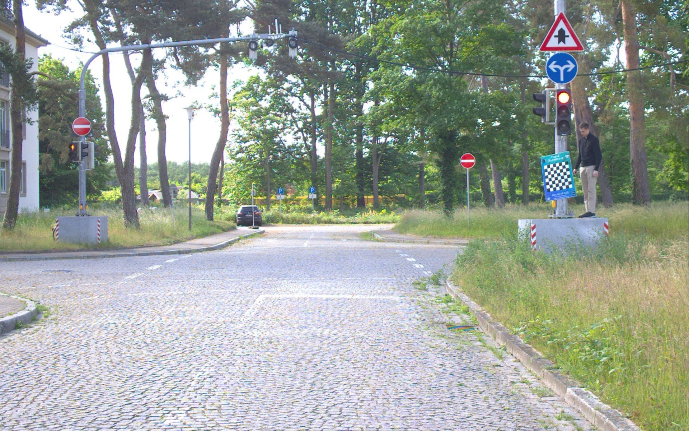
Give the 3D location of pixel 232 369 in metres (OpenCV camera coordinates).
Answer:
(-0.99, 1.42, 11.12)

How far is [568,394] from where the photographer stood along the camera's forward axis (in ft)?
33.7

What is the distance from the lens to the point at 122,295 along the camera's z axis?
2128cm

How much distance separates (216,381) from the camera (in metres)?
10.4

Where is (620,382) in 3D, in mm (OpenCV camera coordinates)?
(2223, 1358, 9820)

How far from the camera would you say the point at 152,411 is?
353 inches

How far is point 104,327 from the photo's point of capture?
1552cm

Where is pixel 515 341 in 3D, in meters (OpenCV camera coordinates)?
(1.93, 1.43, 13.67)

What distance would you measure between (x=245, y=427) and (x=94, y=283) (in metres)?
16.1

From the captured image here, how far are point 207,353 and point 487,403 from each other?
352 cm

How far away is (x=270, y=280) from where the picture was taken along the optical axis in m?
23.9

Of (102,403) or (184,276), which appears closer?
(102,403)

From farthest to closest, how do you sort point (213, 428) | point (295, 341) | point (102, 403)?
point (295, 341) → point (102, 403) → point (213, 428)

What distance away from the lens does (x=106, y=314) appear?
57.9 feet

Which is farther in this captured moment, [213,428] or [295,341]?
[295,341]

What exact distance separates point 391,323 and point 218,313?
2.53 meters

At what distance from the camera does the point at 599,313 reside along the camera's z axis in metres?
11.5

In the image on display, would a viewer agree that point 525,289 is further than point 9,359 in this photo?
Yes

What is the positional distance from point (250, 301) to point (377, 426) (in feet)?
33.8

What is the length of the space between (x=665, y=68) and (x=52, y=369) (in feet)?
122

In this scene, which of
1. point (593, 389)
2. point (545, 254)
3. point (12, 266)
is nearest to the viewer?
point (593, 389)

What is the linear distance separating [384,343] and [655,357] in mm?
4240

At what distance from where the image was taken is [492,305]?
17.2 metres
